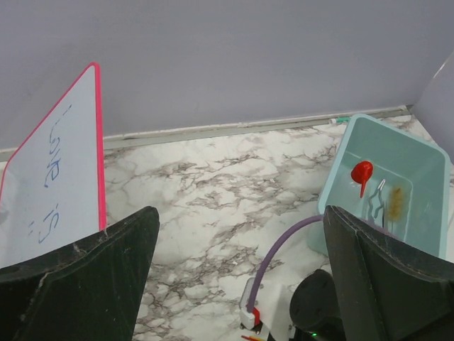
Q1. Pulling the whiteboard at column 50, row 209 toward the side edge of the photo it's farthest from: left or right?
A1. Right.

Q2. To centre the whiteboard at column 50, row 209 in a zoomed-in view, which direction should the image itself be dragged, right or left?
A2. Right.

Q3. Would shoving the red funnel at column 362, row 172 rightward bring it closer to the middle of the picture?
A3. No.

